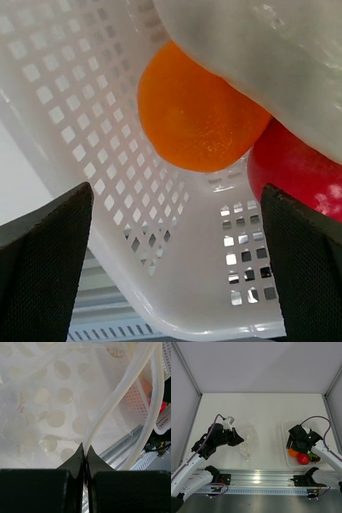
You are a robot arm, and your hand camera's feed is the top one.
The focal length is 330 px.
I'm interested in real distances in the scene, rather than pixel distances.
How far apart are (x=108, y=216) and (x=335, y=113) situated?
12.3 cm

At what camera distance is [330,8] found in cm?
10.0

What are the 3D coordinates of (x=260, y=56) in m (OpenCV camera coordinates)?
(0.031, -0.040, 0.111)

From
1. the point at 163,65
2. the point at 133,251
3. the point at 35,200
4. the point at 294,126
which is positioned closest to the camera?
the point at 294,126

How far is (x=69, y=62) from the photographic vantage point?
0.560ft

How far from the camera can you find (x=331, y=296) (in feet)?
0.29

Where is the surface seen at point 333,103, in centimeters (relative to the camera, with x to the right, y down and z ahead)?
(5.8, -2.4, 11.4)

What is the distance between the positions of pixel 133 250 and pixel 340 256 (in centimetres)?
14.0

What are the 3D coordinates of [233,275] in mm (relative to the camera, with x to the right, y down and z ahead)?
(45, 74, 236)

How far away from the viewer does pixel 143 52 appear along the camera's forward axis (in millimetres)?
225

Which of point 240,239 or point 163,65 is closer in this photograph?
point 163,65

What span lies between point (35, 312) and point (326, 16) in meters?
0.12

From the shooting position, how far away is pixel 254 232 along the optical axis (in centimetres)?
25.7

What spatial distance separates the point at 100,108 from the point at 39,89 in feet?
0.14

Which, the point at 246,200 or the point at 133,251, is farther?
the point at 246,200

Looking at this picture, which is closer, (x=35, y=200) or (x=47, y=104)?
(x=47, y=104)

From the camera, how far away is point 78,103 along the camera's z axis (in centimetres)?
17.5

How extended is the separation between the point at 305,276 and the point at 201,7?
3.71 inches

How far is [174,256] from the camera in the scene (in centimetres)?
22.8

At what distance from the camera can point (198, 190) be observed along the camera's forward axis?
278 millimetres

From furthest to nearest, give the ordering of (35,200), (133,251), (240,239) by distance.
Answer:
(35,200) > (240,239) > (133,251)

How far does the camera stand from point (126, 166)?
0.664 ft
